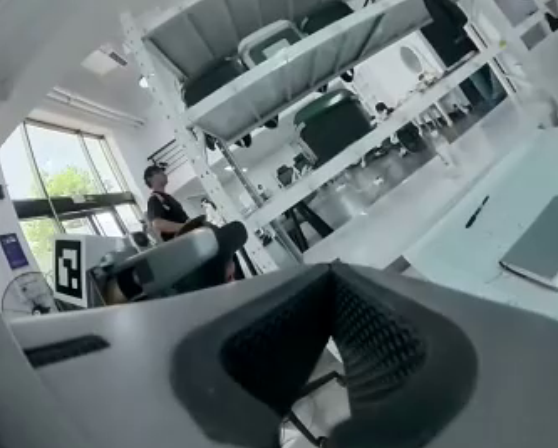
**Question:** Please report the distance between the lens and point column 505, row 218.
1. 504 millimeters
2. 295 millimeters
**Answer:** 1. 504 millimeters

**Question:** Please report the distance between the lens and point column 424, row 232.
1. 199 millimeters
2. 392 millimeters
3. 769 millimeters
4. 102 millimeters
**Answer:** 3. 769 millimeters

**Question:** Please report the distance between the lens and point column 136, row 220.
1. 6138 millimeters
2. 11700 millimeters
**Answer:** 1. 6138 millimeters

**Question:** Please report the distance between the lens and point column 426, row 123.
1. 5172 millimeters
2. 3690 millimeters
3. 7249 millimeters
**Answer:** 2. 3690 millimeters

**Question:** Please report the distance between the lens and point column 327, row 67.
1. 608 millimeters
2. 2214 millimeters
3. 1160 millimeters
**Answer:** 3. 1160 millimeters

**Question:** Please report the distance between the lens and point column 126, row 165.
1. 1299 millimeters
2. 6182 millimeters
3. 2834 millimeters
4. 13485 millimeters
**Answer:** 2. 6182 millimeters

